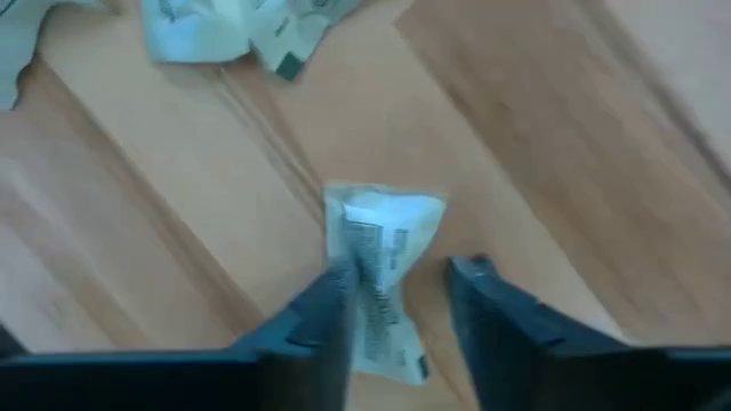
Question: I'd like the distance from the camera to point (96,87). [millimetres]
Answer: 110 millimetres

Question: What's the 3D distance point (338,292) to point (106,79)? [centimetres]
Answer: 9.5 centimetres

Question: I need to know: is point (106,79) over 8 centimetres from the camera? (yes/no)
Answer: yes

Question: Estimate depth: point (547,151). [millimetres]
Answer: 91 millimetres

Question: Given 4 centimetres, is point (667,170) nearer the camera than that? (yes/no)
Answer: no

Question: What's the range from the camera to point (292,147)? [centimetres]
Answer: 10.3 centimetres

